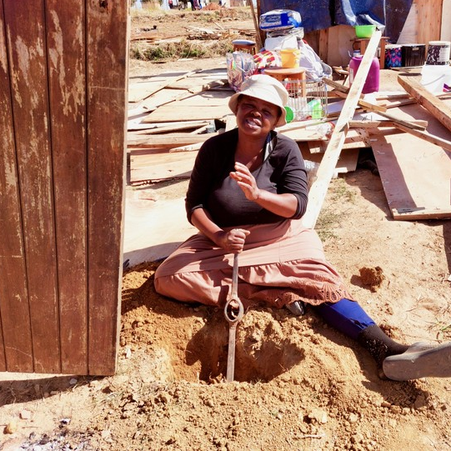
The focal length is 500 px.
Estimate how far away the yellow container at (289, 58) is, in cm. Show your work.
Edges: (279, 54), (299, 54)
Actual size: about 27.1 cm
Size in pixels = 299 - 279 = 20 px
Depth = focal length * actual size / size in pixels = 500 * 27.1 / 20 = 677.5 cm
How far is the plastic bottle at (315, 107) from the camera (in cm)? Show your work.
Edges: (315, 98), (315, 119)
Actual size: about 26.1 cm
Size in pixels = 119 - 98 = 21 px
Depth = focal length * actual size / size in pixels = 500 * 26.1 / 21 = 621.4 cm
